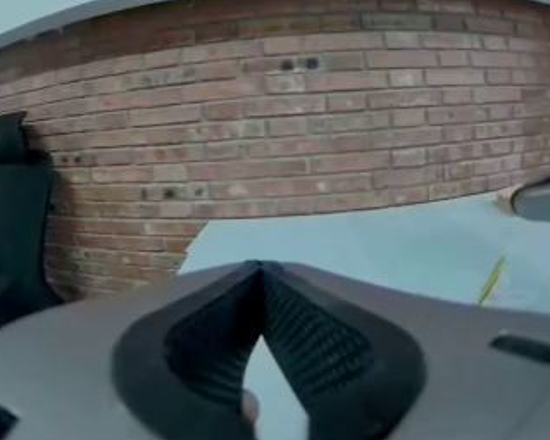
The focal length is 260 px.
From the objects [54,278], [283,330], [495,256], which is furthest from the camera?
[54,278]

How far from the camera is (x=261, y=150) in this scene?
2.342ft

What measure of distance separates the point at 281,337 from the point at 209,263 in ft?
1.59

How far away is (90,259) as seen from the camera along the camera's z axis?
870 mm

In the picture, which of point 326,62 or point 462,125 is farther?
point 462,125

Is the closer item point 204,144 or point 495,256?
point 495,256

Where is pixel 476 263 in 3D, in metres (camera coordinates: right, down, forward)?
(0.387, 0.107, 0.459)

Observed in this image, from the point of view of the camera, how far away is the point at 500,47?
57.9 cm

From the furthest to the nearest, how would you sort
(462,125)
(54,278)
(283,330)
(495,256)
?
(54,278), (462,125), (495,256), (283,330)

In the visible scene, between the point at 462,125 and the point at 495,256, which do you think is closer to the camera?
the point at 495,256

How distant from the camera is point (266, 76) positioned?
63.5 cm

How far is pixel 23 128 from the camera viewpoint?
2.247 ft

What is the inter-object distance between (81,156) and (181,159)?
1.211 ft

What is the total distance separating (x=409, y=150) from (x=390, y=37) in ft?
1.13

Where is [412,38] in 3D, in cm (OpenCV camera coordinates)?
(42.1, -50.0, 58.5)

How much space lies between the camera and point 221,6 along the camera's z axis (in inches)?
21.81

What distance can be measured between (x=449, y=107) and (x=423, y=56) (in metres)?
0.18

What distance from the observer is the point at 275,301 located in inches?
4.27

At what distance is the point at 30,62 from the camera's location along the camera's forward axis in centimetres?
60.3

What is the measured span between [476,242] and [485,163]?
1.284 feet

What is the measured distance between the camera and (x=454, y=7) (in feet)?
1.76

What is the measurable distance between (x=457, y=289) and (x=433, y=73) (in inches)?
23.86

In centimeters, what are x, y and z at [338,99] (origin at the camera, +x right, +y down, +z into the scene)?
(18.3, -32.7, 65.8)
